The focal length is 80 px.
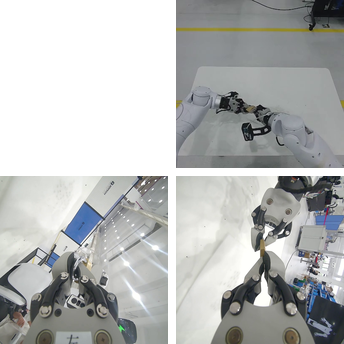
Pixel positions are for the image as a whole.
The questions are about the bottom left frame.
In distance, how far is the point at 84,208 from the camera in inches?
103.69

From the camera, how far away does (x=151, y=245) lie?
24.483 ft

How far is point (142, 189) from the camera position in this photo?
8.166 m

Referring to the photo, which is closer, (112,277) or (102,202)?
(102,202)

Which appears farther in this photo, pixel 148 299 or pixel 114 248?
pixel 114 248

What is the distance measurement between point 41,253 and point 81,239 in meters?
1.766

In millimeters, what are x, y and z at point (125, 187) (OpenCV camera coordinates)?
(1187, -2053, 2086)

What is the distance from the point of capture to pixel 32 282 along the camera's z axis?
382 mm

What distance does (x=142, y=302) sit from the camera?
653.8cm

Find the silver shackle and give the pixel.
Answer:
(79, 261)

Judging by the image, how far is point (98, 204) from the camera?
8.217 ft

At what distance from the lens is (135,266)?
804.4cm

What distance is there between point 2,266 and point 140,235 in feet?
34.715

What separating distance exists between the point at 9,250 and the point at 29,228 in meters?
0.069

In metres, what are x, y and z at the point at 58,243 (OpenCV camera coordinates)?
(-1.373, -0.910, 3.966)

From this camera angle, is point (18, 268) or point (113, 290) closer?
point (18, 268)

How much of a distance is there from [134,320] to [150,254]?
235.37 inches

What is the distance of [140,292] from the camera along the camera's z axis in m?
7.019
